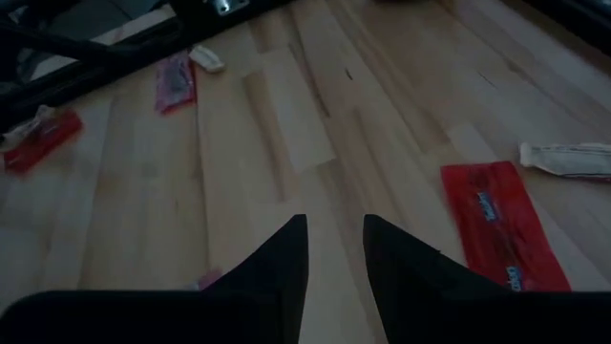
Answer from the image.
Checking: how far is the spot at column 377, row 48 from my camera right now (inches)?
14.0 inches.

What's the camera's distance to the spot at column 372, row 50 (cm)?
35.6 centimetres.

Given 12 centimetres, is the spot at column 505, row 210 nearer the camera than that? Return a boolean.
False

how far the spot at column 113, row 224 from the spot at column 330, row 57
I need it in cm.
30.3 centimetres.

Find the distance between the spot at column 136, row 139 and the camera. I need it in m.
0.390 metres.

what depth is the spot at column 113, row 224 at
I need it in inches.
12.7 inches.

